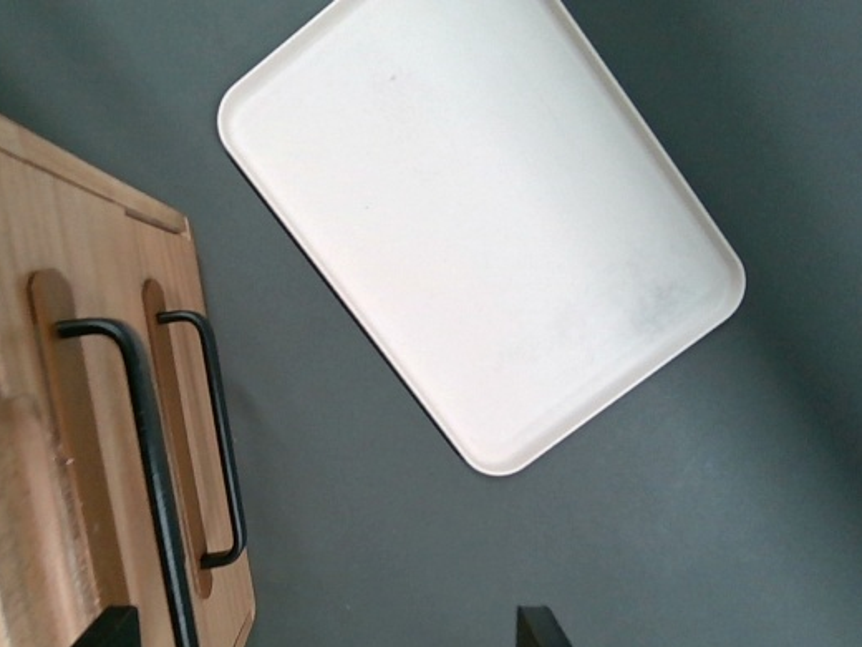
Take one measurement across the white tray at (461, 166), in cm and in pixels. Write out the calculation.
Physical span ≈ 27.0 cm
Edges: (342, 298), (622, 91)
Apparent span = √((622 − 342)² + (298 − 91)²) = 348 px
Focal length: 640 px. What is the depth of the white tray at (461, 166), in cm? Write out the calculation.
Distance = focal length × physical span ÷ apparent span = 640 × 27.0 ÷ 348 = 49.7 cm
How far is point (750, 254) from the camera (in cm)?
50.7
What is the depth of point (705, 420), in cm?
52.7
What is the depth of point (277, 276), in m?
0.521
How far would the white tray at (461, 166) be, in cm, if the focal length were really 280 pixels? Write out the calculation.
Distance = focal length × physical span ÷ apparent span = 280 × 27.0 ÷ 348 = 21.7 cm
